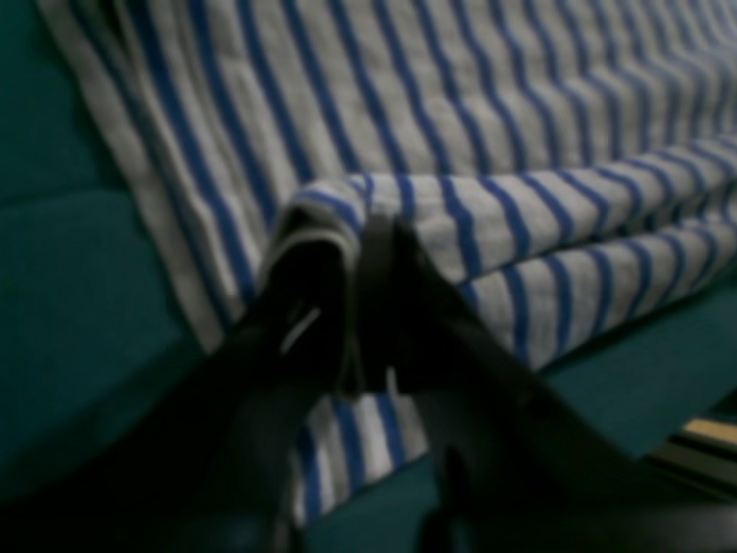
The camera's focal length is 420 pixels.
Question: What's the distance between point column 654, row 79 and the striped cloth at column 486, row 115?
Options: 167 millimetres | 93 millimetres
Answer: 93 millimetres

Question: What's the z-distance of the striped cloth at column 486, row 115 from the camera?
Options: 320 millimetres | 167 millimetres | 46 millimetres | 87 millimetres
Answer: 167 millimetres

Question: Along the viewing direction, how far away is point column 88, row 366?
Options: 124 millimetres | 234 millimetres
Answer: 124 millimetres

Question: If I drew a straight line from point column 647, row 92 to point column 139, row 269, how long would it be?
Options: 80 millimetres | 224 millimetres | 134 millimetres | 48 millimetres
Answer: 224 millimetres

Question: How far would I have to move to get from point column 46, row 265 to point column 510, row 35 in a straight line?
Options: 295 millimetres | 189 millimetres
Answer: 189 millimetres

Question: Which of point column 46, row 265 and point column 675, row 312 is at the front, depth-wise?
Options: point column 46, row 265 | point column 675, row 312
Answer: point column 46, row 265

Question: What's the range from the camera to point column 139, row 269?
Options: 130 millimetres | 208 millimetres
Answer: 130 millimetres

